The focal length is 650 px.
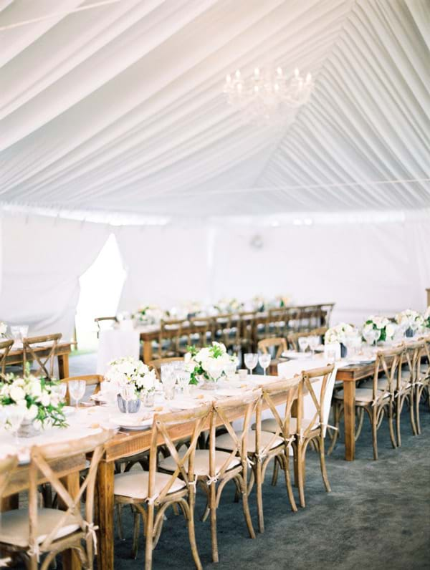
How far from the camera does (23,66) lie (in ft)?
17.5

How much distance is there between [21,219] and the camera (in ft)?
32.9

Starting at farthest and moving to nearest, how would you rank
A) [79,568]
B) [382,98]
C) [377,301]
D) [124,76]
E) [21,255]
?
[377,301] → [21,255] → [382,98] → [124,76] → [79,568]

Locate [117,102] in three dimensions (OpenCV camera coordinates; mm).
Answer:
(-985, -1858, 6629)

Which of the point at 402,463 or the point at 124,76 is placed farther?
the point at 124,76

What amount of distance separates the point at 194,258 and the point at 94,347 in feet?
10.1

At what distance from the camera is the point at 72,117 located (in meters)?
6.71

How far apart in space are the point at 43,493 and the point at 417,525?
90.2 inches

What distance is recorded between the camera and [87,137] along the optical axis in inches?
279

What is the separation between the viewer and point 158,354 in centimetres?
902

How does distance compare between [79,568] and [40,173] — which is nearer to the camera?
[79,568]

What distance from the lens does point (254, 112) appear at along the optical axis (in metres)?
7.64

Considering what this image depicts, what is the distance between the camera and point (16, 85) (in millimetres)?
5363

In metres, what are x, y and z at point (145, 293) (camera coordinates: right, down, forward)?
(-1.46, 0.17, 13.80)

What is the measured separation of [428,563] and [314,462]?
197 cm

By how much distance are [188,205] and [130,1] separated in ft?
27.4

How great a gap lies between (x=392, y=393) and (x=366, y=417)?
129 cm

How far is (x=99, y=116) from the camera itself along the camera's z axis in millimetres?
6758

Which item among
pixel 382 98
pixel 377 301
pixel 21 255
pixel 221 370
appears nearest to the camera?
pixel 221 370

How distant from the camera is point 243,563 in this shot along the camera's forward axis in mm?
3590

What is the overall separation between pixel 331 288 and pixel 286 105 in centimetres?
774

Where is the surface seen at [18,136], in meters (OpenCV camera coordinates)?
(-1.83, -1.39, 6.10)
